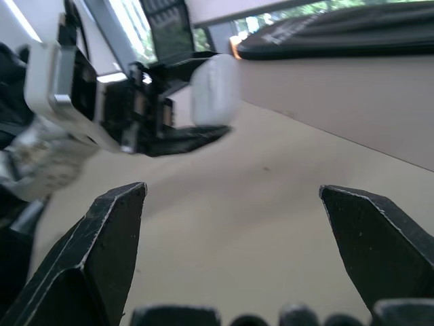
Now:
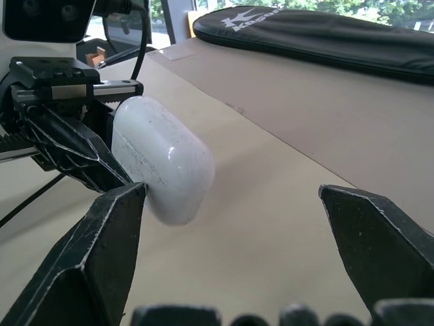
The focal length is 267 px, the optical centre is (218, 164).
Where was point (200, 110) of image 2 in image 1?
[251, 121]
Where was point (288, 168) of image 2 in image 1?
[345, 160]
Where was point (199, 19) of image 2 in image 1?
[242, 42]
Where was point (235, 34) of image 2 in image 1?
[277, 47]
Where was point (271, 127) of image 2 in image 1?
[323, 125]
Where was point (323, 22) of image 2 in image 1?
[365, 15]
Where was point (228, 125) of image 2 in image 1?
[279, 130]
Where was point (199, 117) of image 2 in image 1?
[251, 127]
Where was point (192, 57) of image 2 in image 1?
[239, 76]
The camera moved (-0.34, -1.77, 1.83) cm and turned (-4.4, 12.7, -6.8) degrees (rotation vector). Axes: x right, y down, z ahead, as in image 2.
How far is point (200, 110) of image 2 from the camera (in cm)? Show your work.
Match in image 1: (251, 121)
Lens distortion: small
Without the rotation = (251, 121) rotated by (4.4, -12.7, 6.8) degrees = (198, 101)
Shift in y = 101 - 110 = -9 px, too small to triangulate
Estimated depth ≈ 38.0 cm
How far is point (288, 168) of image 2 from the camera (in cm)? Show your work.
Match in image 1: (345, 160)
Lens distortion: small
Without the rotation = (345, 160) rotated by (4.4, -12.7, 6.8) degrees = (279, 151)
Shift in y = 151 - 168 = -17 px
Pixels from centre = 151 - 164 = -13 px
Depth = (focal length · move down - pixels from centre · move ahead) / shift = (267 · (-1.77) - (-13) · 1.83) / (-17) = (-472.59 - (-23.79)) / (-17) = -448.8 / (-17) = 26.4 cm
